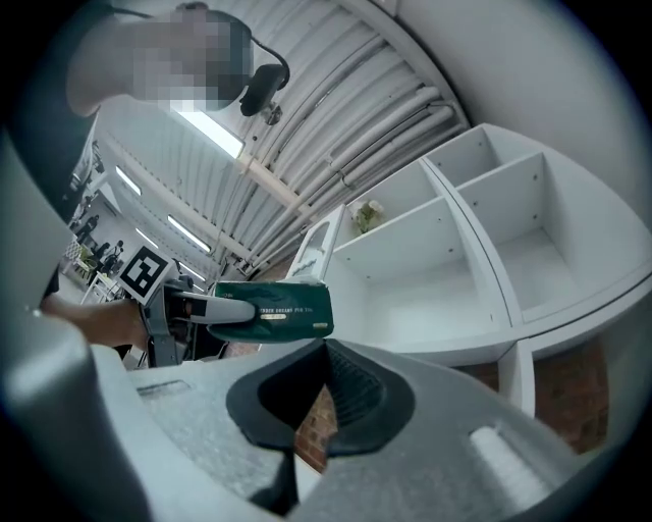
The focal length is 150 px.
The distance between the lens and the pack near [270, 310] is 182 millimeters.
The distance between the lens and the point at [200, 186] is 2228 millimeters.
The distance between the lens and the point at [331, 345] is 98 millimeters.
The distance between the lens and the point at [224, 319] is 150 millimeters.
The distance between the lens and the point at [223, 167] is 1865 millimeters.
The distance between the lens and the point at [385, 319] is 505 millimeters.
